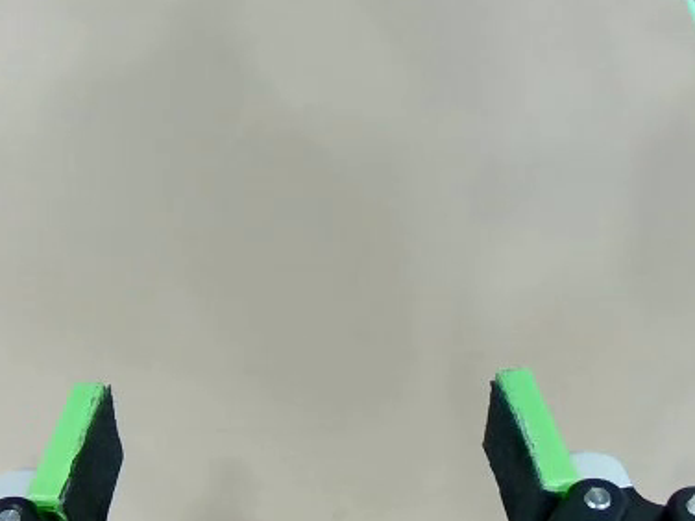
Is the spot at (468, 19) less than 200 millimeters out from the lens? no
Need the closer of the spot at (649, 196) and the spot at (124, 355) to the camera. the spot at (124, 355)
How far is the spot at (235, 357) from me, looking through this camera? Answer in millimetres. about 343 millimeters
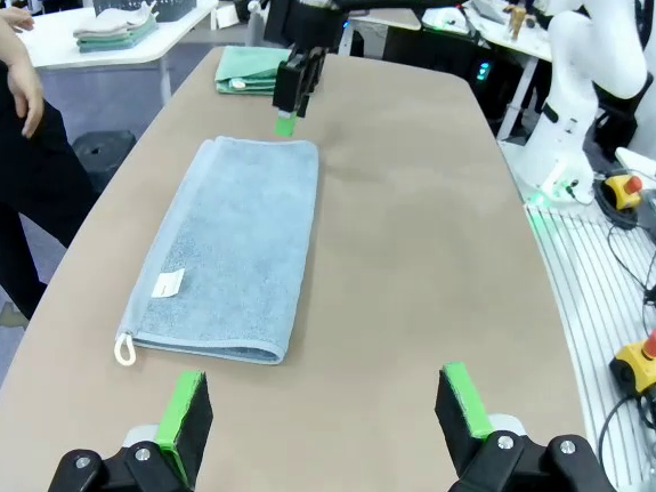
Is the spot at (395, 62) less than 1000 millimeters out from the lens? no
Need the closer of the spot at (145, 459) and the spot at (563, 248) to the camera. the spot at (145, 459)
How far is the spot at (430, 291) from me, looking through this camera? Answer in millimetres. about 450 millimeters
